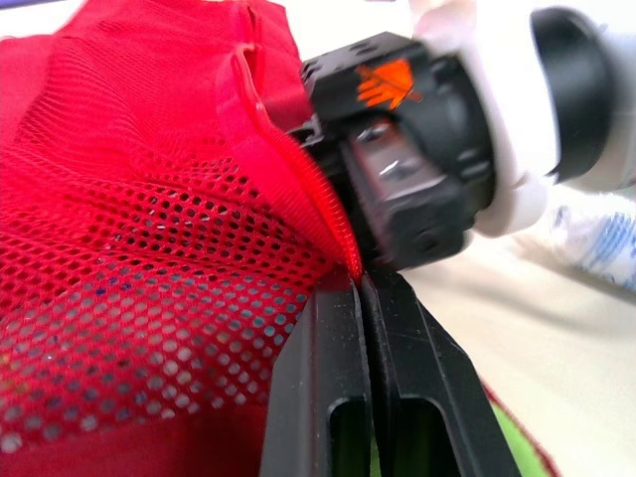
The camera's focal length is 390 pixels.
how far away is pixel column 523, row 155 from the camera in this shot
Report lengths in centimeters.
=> 8.3cm
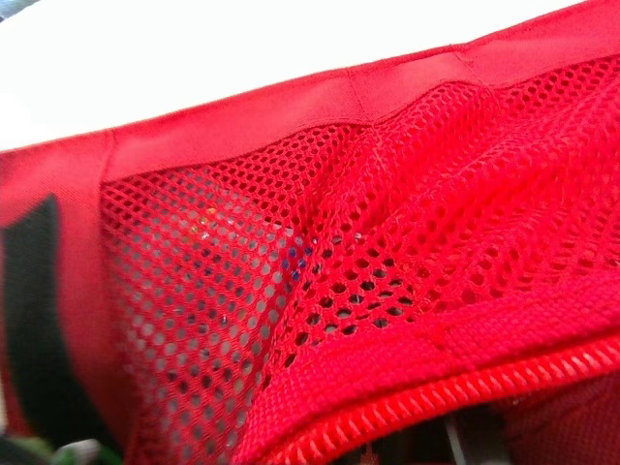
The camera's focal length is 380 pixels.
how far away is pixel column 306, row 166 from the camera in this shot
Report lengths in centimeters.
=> 10.9cm
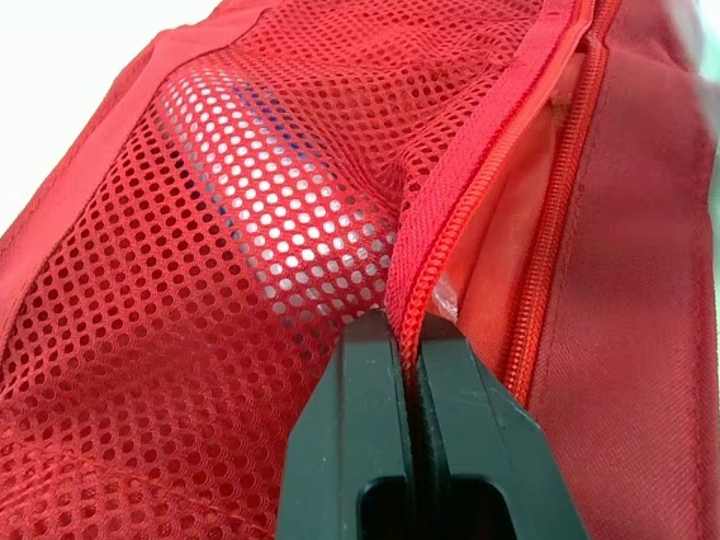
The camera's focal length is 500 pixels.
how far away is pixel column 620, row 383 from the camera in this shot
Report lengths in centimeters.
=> 9.9cm
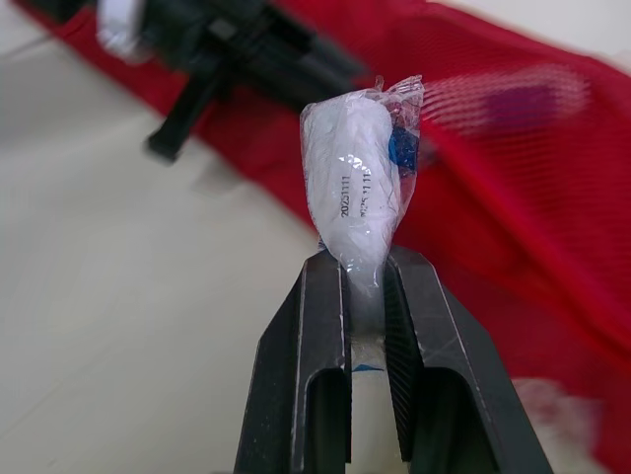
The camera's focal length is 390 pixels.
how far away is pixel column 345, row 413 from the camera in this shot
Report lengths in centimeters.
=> 6.1cm
